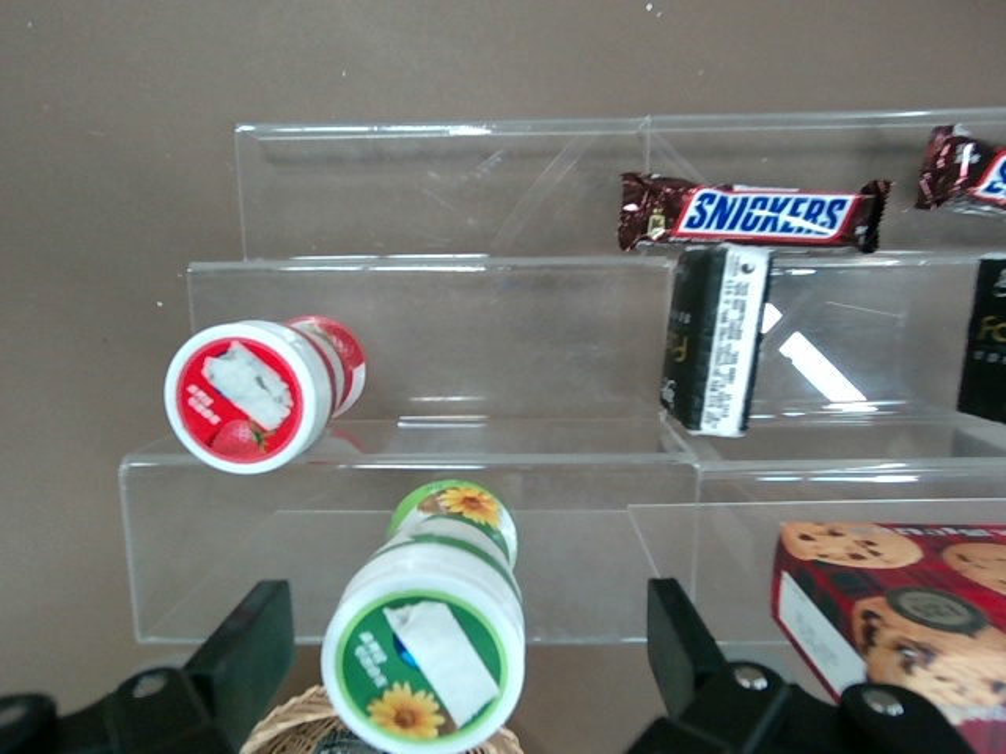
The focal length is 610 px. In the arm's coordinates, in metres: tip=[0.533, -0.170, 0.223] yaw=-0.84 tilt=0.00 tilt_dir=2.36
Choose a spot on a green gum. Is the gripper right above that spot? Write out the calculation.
Green gum: at (429, 640)
Where the gripper would land: (474, 571)
Gap right in the image ≈ -0.011 m
Gap up in the image ≈ -0.014 m
Image right, in the arm's axes = (cos(yaw), sin(yaw)) = (cos(-0.84), sin(-0.84)) = (0.667, -0.745)
Image up, in the arm's axes = (-sin(yaw), cos(yaw)) = (0.745, 0.667)
Move = gap right × image right + gap up × image up = -0.011 × (0.667, -0.745) + (-0.014) × (0.745, 0.667) = (-0.018, -0.001) m
Goal = tip + move = (0.533, -0.170) + (-0.018, -0.001) = (0.515, -0.171) m
Length of the move = √((-0.018)² + (-0.001)²) = 0.018 m
Lined up (within 0.02 m)? 0.018 < 0.02, so yes
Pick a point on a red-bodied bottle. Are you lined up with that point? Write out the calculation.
Red-bodied bottle: at (260, 393)
Where the gripper would land: (474, 571)
Gap right in the image ≈ -0.077 m
Gap up in the image ≈ 0.041 m
Image right, in the arm's axes = (cos(yaw), sin(yaw)) = (cos(-0.84), sin(-0.84)) = (0.667, -0.745)
Image up, in the arm's axes = (-sin(yaw), cos(yaw)) = (0.745, 0.667)
Move = gap right × image right + gap up × image up = -0.077 × (0.667, -0.745) + 0.041 × (0.745, 0.667) = (-0.021, 0.085) m
Goal = tip + move = (0.533, -0.170) + (-0.021, 0.085) = (0.512, -0.085) m
Length of the move = √((-0.021)² + 0.085²) = 0.088 m
Lined up (within 0.02 m)? 0.088 ≥ 0.02, so no
